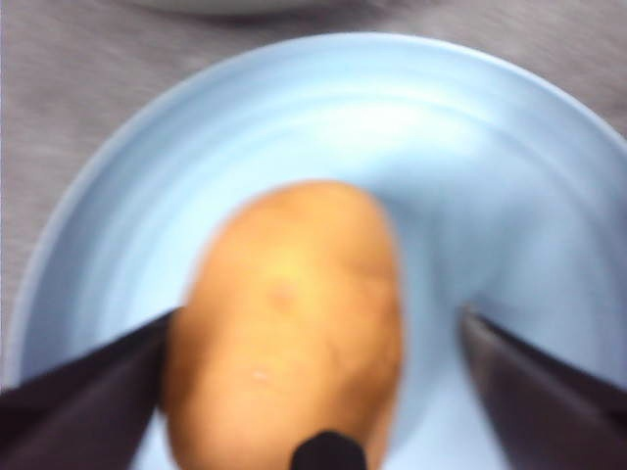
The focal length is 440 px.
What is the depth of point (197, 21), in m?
0.18
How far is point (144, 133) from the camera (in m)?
0.15
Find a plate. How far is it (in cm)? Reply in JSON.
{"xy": [497, 176], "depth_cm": 14.8}
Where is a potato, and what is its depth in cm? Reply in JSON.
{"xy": [286, 345], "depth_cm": 8.8}
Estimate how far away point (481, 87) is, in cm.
14.1
